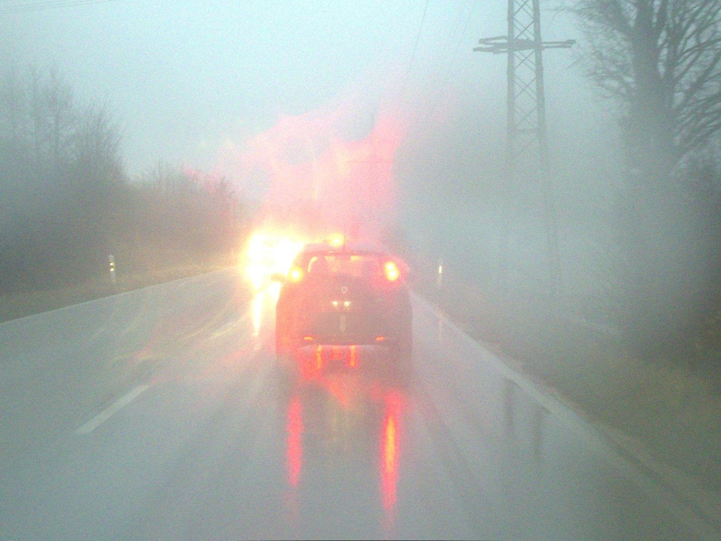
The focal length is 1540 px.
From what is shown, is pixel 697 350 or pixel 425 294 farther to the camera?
pixel 697 350

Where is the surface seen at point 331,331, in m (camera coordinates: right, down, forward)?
(-0.33, 0.69, 17.60)

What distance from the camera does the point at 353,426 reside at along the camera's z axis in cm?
1757

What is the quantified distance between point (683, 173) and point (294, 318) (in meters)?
10.1

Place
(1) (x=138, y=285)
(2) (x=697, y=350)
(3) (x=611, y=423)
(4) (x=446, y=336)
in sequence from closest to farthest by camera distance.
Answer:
(3) (x=611, y=423)
(4) (x=446, y=336)
(2) (x=697, y=350)
(1) (x=138, y=285)

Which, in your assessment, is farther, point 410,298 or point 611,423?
point 410,298

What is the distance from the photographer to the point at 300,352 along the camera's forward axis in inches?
690

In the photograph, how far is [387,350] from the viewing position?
1760cm

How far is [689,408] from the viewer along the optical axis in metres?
13.1

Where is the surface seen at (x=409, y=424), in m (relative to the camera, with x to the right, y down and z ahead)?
(0.56, 1.74, 17.60)

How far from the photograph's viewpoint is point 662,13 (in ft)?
84.0

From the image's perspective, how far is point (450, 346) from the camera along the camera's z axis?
17.5 metres

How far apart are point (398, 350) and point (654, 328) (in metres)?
5.37

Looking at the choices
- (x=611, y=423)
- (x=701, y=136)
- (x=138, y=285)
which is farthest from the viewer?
(x=138, y=285)

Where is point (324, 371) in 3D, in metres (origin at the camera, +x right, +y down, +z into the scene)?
(-0.42, 1.14, 17.57)

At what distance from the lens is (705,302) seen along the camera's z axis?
801 inches

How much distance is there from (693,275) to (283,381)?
6.10 metres

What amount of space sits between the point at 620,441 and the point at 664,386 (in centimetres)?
353

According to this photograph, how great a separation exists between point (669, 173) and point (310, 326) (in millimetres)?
10074

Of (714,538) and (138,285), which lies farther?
(138,285)

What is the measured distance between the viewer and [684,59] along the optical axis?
25.6 metres

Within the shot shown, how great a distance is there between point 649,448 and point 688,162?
14.6m

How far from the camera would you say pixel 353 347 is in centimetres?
1752
